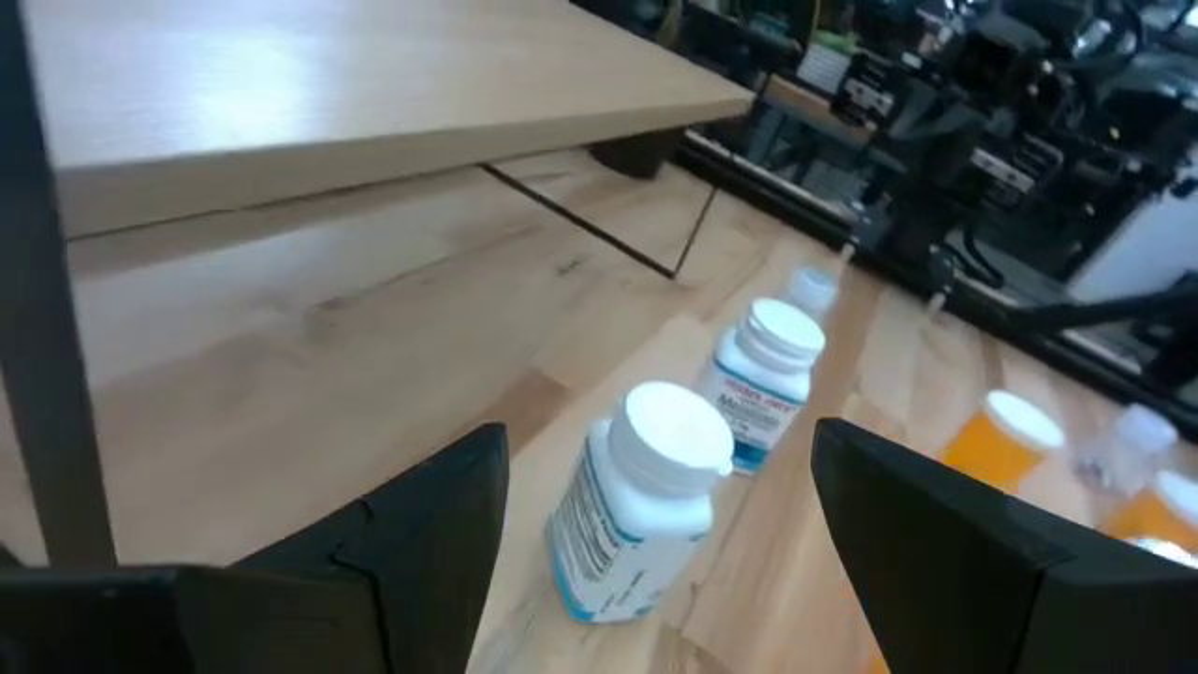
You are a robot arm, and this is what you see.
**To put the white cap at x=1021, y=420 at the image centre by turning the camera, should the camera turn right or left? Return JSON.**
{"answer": "right"}

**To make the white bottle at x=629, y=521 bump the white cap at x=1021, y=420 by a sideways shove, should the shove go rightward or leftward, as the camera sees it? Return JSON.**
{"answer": "rightward"}

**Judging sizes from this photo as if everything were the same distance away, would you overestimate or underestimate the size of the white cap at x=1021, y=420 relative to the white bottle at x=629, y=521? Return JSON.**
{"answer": "underestimate"}

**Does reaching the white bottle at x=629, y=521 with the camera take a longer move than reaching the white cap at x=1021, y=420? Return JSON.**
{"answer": "no"}

